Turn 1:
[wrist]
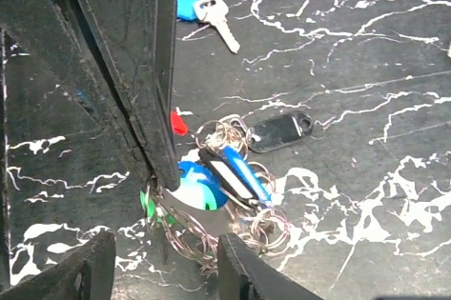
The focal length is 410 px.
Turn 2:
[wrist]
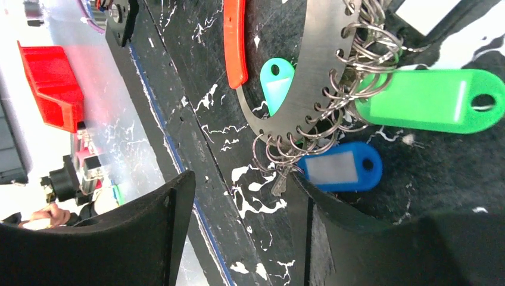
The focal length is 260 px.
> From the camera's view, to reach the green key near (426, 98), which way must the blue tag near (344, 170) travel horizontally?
right
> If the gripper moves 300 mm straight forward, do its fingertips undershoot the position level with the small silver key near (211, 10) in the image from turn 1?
no
